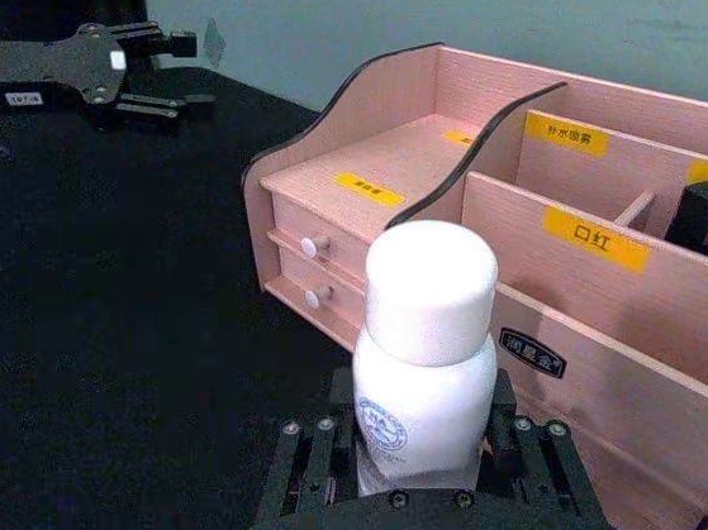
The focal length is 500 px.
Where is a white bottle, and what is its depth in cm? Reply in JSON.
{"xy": [423, 359], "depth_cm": 12.0}
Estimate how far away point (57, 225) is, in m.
0.404
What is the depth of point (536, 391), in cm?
21.6
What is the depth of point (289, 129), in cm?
59.7
